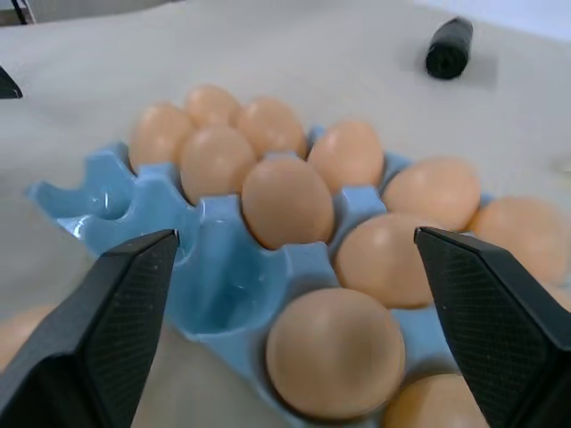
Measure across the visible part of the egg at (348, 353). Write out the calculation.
Real span ≈ 4.5 cm
Endpoints: (266, 353), (405, 353)
Span in the image = 405 − 266 = 139 px
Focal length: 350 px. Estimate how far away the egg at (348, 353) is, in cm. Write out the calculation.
Distance = focal length × real span ÷ span in the image = 350 × 4.5 ÷ 139 = 11.3 cm
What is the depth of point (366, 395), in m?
0.101
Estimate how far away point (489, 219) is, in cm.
15.8
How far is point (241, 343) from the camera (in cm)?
12.0
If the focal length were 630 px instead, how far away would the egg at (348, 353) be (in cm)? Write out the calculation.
Distance = focal length × real span ÷ span in the image = 630 × 4.5 ÷ 139 = 20.4 cm
